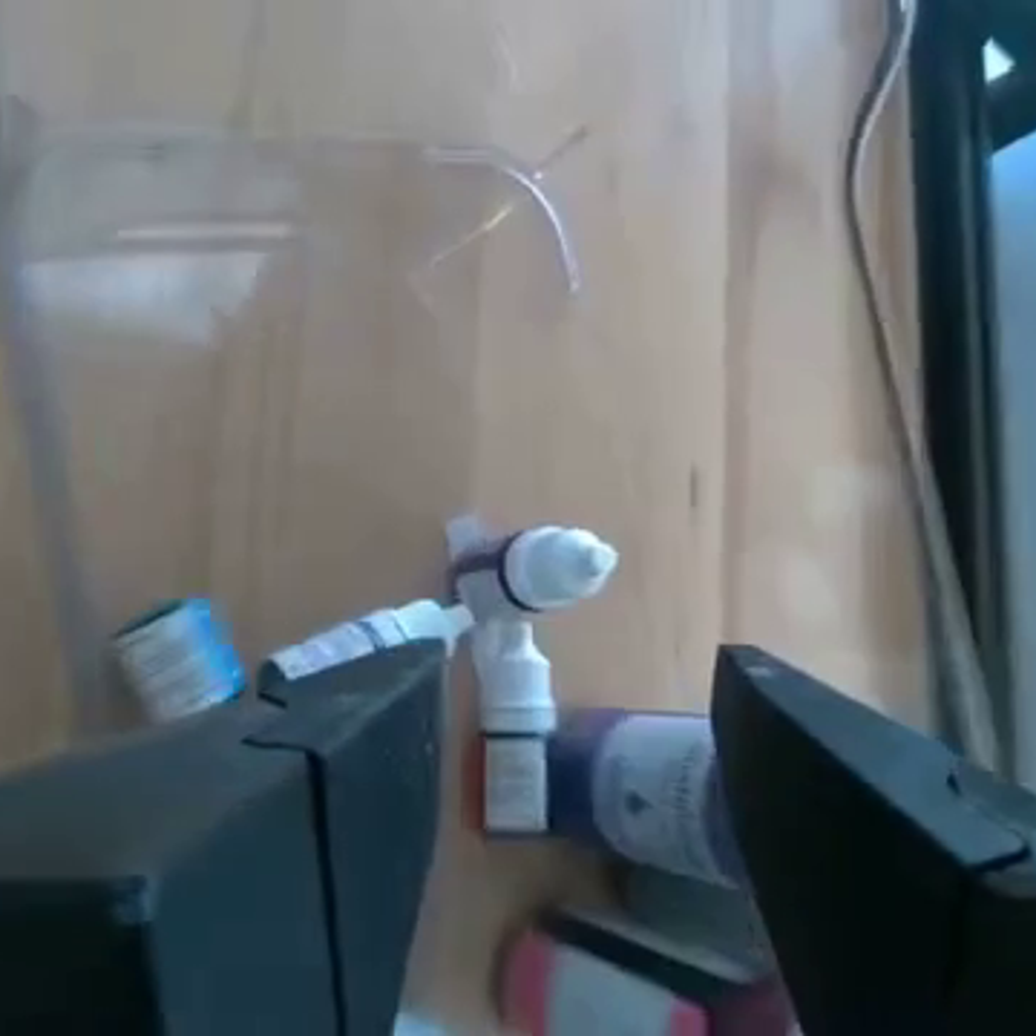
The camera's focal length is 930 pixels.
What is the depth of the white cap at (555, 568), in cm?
21.3
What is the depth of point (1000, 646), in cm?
31.4
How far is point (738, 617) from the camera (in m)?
0.274
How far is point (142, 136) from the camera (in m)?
0.202
